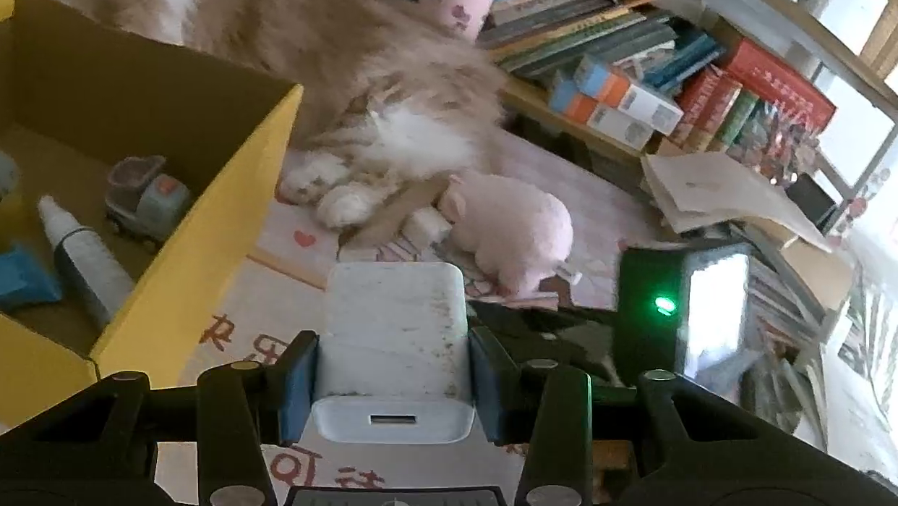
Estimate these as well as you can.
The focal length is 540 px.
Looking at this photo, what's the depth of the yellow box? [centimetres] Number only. 32.8
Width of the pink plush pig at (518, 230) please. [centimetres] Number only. 7.1
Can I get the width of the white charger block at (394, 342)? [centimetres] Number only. 3.5
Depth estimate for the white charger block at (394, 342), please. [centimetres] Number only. 12.7
